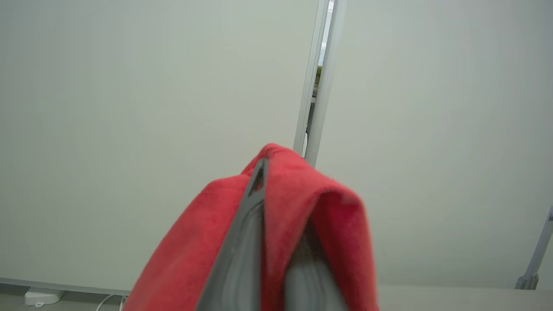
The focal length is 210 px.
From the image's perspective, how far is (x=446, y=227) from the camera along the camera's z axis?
29.27 inches

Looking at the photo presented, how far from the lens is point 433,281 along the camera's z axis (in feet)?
2.55

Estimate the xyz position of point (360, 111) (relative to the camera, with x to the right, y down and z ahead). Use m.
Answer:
(0.257, -0.129, 0.631)

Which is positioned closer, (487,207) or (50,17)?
(50,17)

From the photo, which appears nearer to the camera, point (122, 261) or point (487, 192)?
point (122, 261)

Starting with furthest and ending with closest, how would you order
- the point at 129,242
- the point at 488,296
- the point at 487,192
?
the point at 487,192, the point at 129,242, the point at 488,296

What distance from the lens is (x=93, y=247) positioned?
1.985 ft

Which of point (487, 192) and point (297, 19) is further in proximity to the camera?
point (487, 192)

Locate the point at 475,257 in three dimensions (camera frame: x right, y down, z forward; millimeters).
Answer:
(795, 406, 789)

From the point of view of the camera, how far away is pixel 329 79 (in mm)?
605

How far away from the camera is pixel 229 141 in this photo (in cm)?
60.5

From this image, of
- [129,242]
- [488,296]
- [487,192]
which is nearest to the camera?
[488,296]

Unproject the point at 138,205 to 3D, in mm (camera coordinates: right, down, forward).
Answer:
(-389, 147, 602)

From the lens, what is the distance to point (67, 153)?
0.55 meters

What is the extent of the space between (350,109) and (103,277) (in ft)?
2.98

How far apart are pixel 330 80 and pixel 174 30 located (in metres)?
0.44

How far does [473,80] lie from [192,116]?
87.7 centimetres

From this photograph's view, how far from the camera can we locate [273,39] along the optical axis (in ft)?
1.86

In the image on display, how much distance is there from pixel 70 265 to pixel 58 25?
67.3 cm

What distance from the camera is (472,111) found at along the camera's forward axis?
671 mm

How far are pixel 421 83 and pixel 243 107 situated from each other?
54.6cm

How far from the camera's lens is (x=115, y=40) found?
0.52 m

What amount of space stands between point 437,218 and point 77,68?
1194 mm
